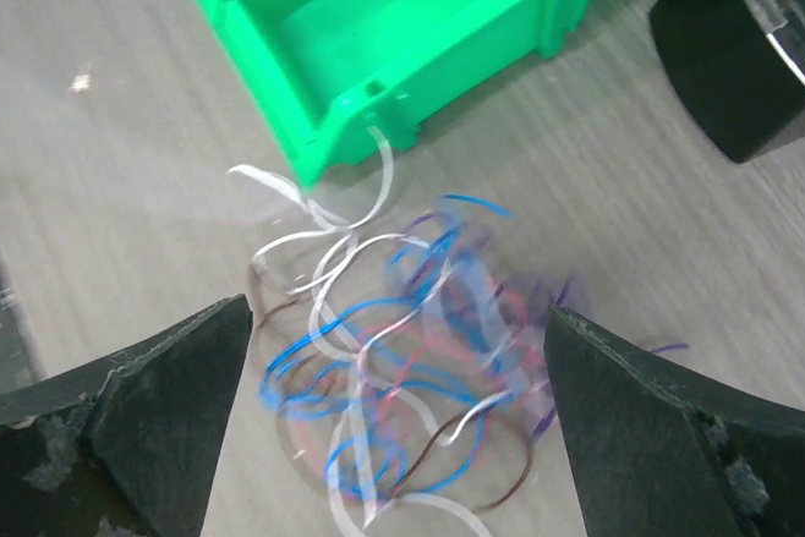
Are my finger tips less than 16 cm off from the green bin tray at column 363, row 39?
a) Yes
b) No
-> b
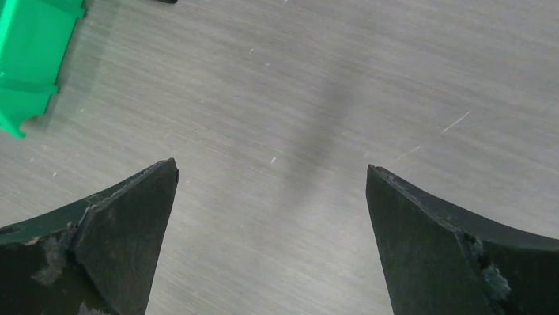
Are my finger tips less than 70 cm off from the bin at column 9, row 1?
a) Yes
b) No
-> a
